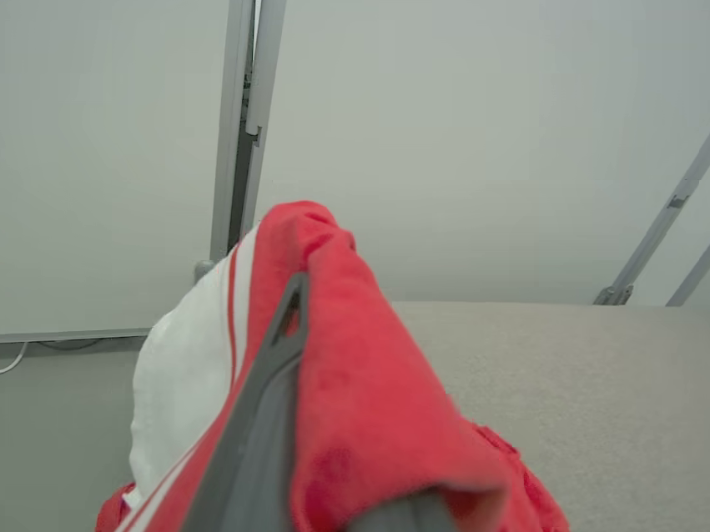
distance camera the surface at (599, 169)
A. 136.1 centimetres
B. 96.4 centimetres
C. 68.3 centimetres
B.
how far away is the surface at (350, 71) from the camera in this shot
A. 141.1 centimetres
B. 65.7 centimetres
B.
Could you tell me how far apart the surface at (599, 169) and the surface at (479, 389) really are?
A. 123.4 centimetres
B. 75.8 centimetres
B.
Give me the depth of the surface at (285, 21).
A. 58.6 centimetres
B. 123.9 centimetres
A.
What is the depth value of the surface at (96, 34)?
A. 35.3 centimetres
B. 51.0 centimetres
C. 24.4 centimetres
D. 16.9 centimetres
B.
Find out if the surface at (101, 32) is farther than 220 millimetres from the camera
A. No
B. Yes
B.
